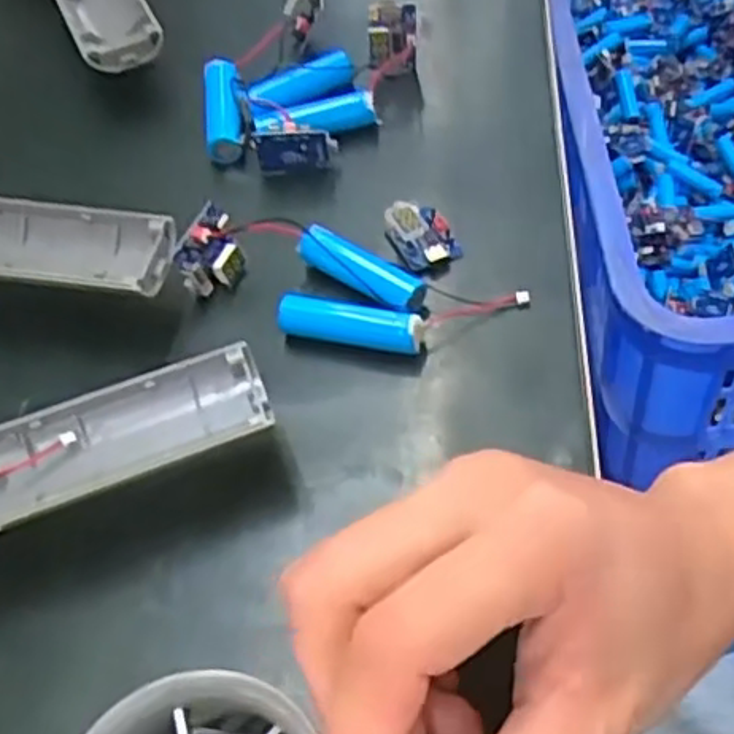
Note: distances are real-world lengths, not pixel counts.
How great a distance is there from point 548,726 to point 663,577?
0.141 feet

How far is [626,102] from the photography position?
802 mm

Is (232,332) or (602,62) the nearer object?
(232,332)

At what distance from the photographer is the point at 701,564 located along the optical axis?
0.694 ft

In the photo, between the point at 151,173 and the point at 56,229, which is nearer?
the point at 56,229

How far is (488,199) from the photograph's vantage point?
1.317 ft

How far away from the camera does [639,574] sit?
197mm

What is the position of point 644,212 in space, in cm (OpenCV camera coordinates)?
(22.2, -12.3, 69.7)

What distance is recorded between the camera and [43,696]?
0.917 ft

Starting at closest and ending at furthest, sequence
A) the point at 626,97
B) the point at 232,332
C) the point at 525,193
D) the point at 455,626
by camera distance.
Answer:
the point at 455,626, the point at 232,332, the point at 525,193, the point at 626,97

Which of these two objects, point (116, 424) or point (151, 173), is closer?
point (116, 424)

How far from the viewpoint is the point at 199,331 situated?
1.127 ft

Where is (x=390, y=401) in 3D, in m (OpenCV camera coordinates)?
(0.009, 0.012, 0.316)

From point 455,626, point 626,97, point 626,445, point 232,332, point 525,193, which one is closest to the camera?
point 455,626

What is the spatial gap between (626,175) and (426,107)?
1.222 feet

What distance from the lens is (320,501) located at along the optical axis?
0.980ft

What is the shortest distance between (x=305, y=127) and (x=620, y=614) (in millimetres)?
243

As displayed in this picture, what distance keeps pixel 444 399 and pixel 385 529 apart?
12.2 centimetres

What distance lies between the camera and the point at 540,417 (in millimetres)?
301

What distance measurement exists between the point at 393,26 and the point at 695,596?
0.931 feet

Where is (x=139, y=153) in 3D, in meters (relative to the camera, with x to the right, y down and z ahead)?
(-0.104, -0.099, 0.441)

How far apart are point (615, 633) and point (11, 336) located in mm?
252

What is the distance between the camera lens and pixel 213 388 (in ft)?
0.969
